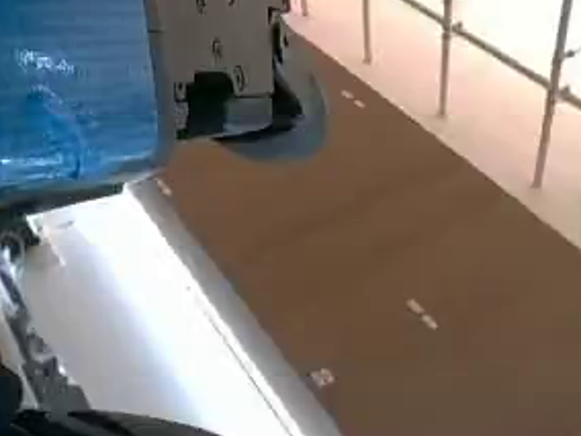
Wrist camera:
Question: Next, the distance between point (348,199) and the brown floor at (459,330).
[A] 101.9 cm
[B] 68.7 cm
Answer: B

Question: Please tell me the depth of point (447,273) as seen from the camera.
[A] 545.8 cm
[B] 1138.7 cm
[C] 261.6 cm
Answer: C

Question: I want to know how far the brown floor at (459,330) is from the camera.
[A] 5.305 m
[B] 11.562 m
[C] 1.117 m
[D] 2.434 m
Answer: D

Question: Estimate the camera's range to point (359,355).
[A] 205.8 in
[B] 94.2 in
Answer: B

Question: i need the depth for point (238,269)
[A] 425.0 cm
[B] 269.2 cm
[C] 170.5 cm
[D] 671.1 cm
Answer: B

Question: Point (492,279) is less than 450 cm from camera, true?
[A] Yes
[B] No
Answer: A

